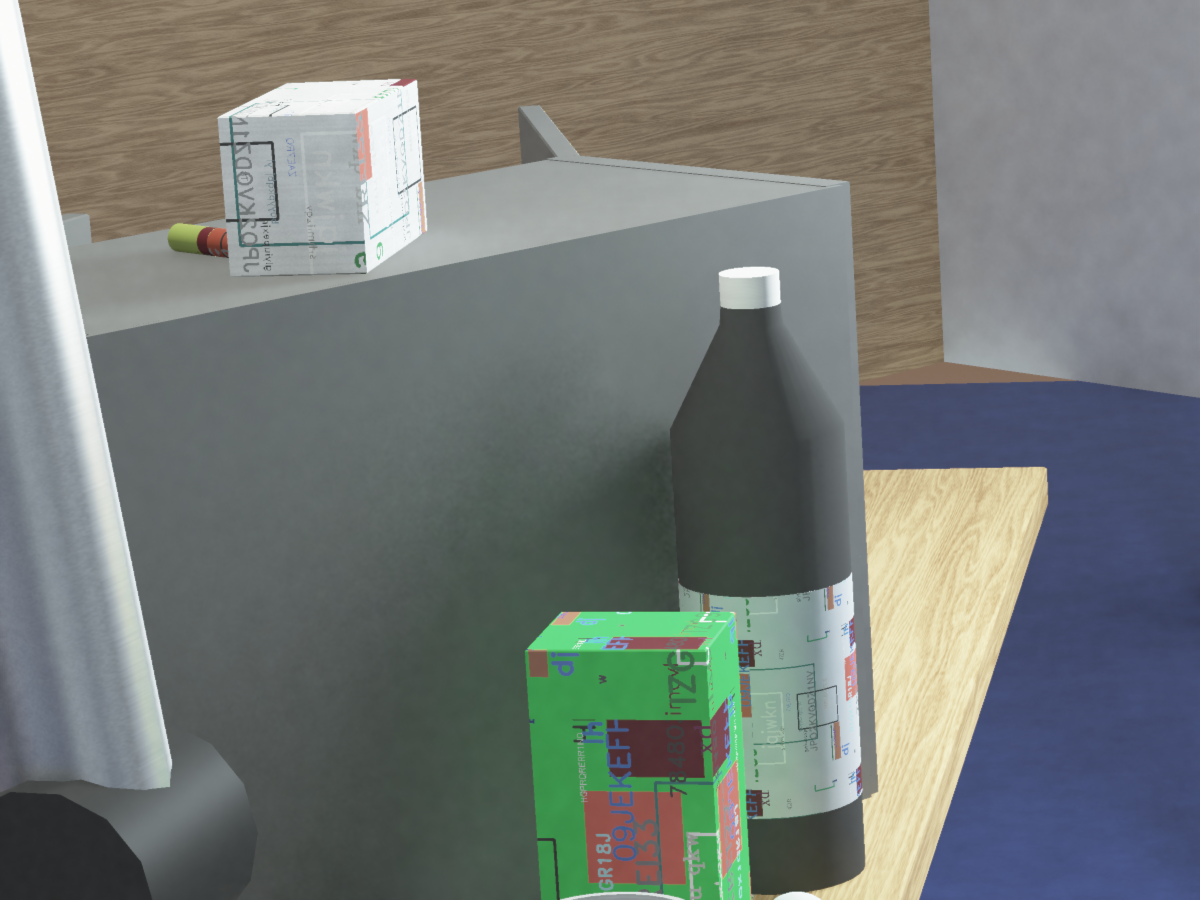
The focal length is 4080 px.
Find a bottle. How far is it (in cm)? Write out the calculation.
Position in the image: (776, 581)
Opposite edges: (678, 585), (851, 576)
Size in the image = √((851 − 678)² + (585 − 576)²) = 173 px
Actual size ≈ 8.7 cm
Distance = focal length × actual size / size in the image = 4080 × 8.7 / 173 = 205.2 cm
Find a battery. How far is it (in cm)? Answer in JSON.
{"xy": [198, 240], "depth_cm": 203.2}
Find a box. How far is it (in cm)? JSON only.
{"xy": [322, 178], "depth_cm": 194.7}
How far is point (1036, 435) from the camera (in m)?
6.041
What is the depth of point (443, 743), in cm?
200.1
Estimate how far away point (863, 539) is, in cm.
218.8
